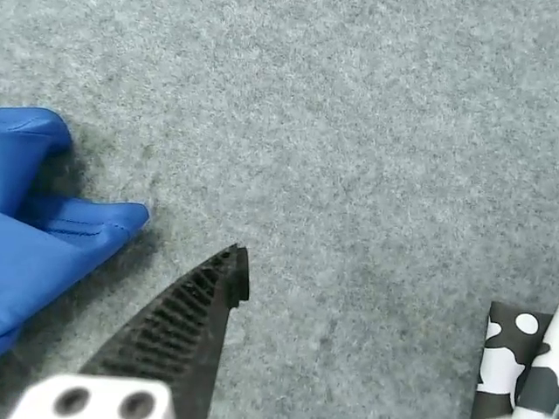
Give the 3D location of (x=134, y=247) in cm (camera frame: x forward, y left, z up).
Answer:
(20.9, 7.4, -2.2)

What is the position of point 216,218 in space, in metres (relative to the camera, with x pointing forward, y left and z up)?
(0.215, 0.031, -0.007)

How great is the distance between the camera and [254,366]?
201 millimetres

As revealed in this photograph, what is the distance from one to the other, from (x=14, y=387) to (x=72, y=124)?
13.9 centimetres

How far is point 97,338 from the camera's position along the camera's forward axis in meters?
0.202

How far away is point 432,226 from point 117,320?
169mm

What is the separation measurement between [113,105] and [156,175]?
0.048 m

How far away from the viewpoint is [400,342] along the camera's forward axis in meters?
0.199

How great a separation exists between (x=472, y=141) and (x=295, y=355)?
146mm

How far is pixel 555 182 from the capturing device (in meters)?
0.207

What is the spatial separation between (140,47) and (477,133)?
0.196m

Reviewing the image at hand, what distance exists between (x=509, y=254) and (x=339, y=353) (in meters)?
0.100

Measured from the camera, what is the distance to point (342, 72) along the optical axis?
0.736 ft

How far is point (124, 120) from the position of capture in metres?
0.226

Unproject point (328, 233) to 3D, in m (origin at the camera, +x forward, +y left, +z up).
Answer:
(0.209, -0.029, -0.015)

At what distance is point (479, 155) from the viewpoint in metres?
0.212

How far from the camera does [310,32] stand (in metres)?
0.230

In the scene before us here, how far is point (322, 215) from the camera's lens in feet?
0.693
